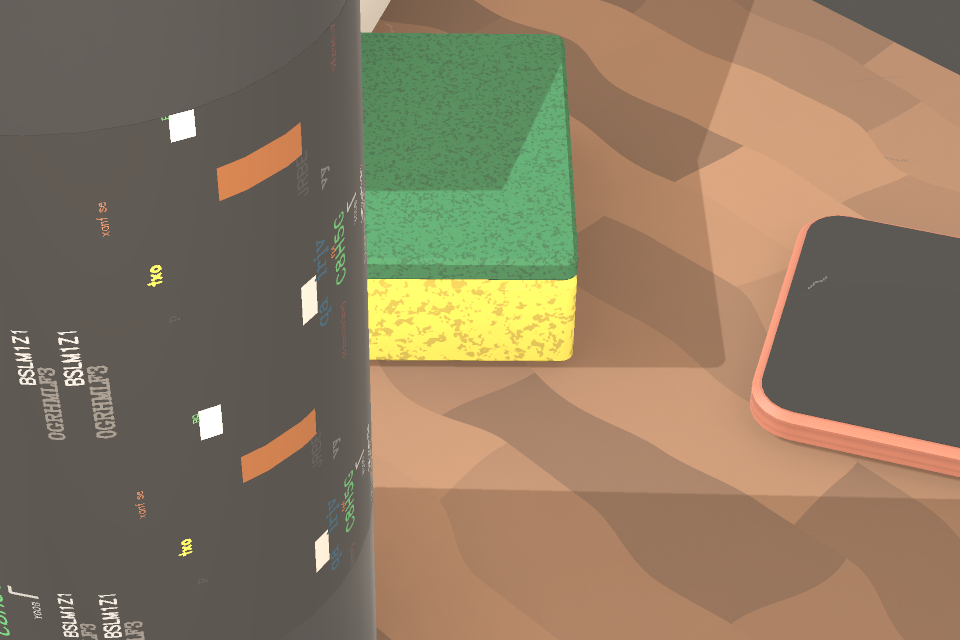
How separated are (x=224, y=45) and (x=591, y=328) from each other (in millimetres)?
217

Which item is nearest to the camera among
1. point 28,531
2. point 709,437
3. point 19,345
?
point 19,345

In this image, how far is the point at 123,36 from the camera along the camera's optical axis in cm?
27.4

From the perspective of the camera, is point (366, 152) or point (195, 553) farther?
point (366, 152)

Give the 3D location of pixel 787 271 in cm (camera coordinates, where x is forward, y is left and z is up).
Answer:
(49.5, -7.2, 1.1)

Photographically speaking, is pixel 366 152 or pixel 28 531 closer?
pixel 28 531

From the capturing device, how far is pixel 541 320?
0.47 m

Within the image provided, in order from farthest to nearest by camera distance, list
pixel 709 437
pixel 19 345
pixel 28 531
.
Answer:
pixel 709 437 → pixel 28 531 → pixel 19 345

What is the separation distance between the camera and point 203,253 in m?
0.30

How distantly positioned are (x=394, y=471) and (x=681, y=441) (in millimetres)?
63

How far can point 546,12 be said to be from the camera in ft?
1.93

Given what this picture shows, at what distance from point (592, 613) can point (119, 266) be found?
6.29 inches

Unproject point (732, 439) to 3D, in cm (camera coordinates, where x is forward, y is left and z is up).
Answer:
(46.1, -5.5, -2.6)

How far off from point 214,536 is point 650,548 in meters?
0.12

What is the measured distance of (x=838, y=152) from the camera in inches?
21.33

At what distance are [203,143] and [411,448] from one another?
0.580 ft

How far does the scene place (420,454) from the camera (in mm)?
456

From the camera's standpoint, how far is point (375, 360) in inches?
18.86

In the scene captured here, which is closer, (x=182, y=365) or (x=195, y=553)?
(x=182, y=365)

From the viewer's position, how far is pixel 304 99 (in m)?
0.30

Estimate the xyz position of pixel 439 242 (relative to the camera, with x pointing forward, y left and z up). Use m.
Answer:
(0.462, 0.009, 0.017)

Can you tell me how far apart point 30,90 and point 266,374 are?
0.07m

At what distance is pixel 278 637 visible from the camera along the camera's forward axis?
36.4cm
